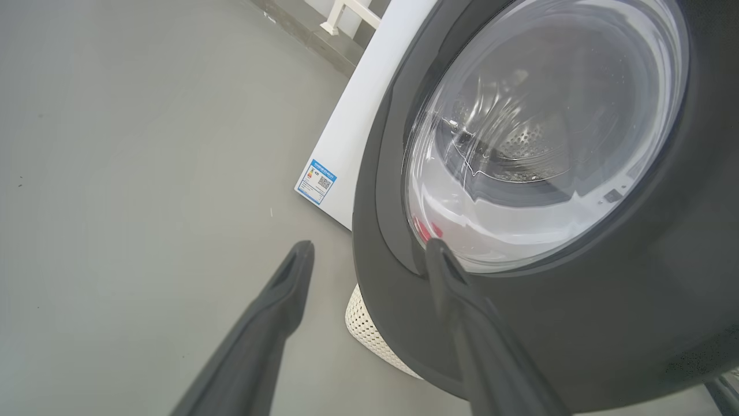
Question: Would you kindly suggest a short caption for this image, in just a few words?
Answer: Gripper near a washing machine door

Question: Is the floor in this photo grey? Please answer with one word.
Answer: Yes

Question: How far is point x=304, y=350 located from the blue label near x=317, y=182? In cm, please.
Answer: Point x=304, y=350 and the blue label near x=317, y=182 are 38.6 cm apart.

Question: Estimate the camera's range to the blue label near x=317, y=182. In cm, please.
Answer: In this image, the depth of the blue label near x=317, y=182 is roughly 70.4 cm.

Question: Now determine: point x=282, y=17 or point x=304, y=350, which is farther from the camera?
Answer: Of point x=282, y=17 and point x=304, y=350, the one sitting further away is point x=282, y=17.

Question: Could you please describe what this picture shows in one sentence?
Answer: A two-fingered gripper is held in front of a white front-loading washing machine with a round, dark-rimmed glass door, above a plain grey floor.

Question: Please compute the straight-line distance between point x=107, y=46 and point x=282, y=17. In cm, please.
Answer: The direct distance between point x=107, y=46 and point x=282, y=17 works out to 75.3 cm.

